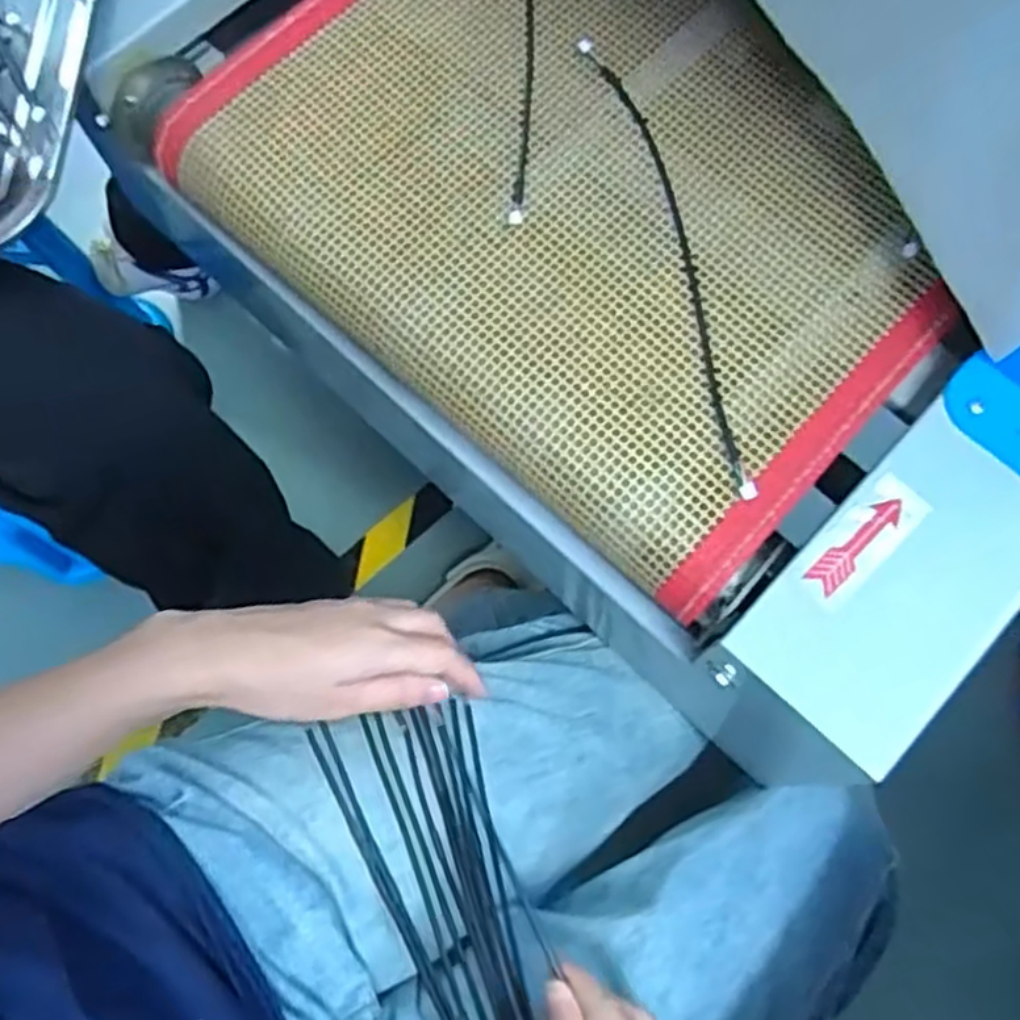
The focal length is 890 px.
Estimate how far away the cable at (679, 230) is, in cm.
46.1
